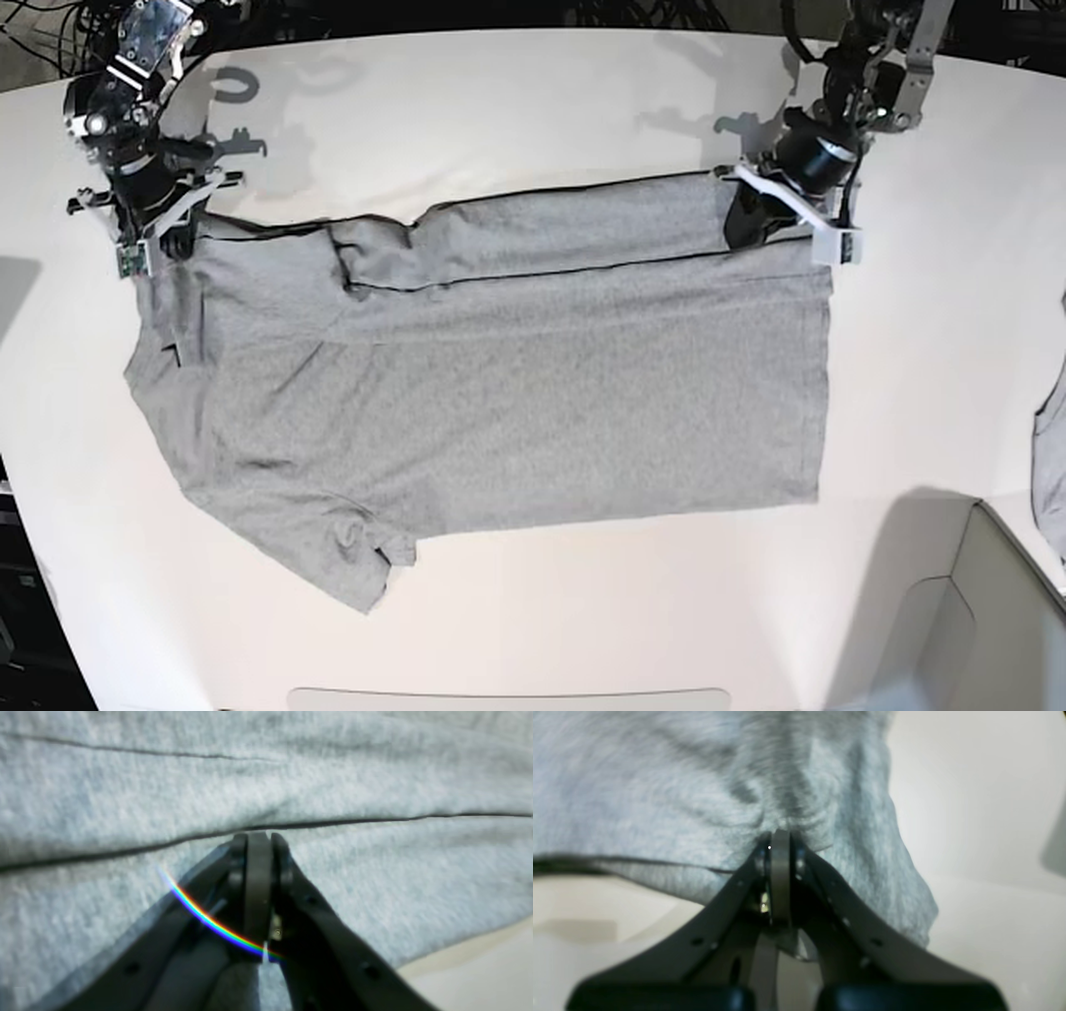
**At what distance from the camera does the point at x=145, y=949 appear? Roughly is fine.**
I'd estimate 67 mm.

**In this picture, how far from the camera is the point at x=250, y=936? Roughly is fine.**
Depth: 96 mm.

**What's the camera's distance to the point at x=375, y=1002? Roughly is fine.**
Maybe 56 mm.

